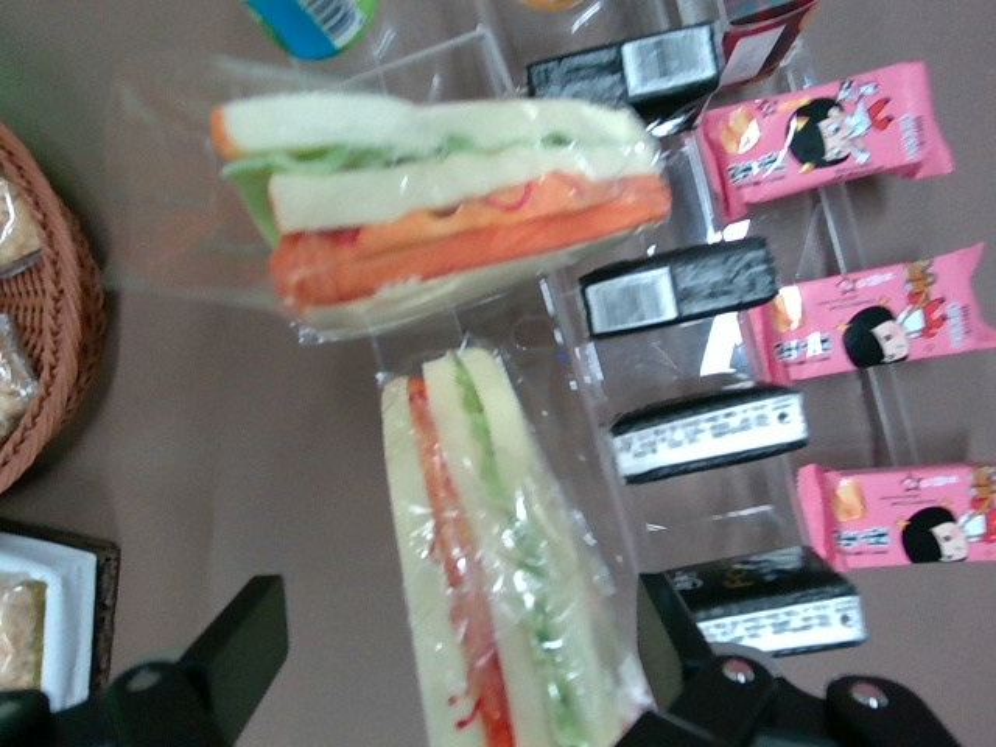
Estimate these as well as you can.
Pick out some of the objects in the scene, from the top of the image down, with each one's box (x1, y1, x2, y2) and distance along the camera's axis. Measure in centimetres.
- small black box: [526, 23, 724, 135], 22.5 cm
- pink snack package: [699, 62, 954, 221], 29.6 cm
- wrapped sandwich: [212, 92, 671, 331], 14.9 cm
- brown wicker basket: [0, 123, 106, 492], 35.9 cm
- wrapped bread: [0, 174, 40, 277], 37.9 cm
- small black box: [579, 237, 778, 338], 22.9 cm
- pink snack package: [750, 244, 996, 381], 28.9 cm
- wrapped bread: [0, 314, 37, 440], 38.6 cm
- wrapped sandwich: [383, 349, 649, 747], 15.3 cm
- small black box: [610, 384, 808, 484], 23.1 cm
- pink snack package: [798, 464, 996, 571], 29.9 cm
- small black box: [666, 546, 865, 655], 23.4 cm

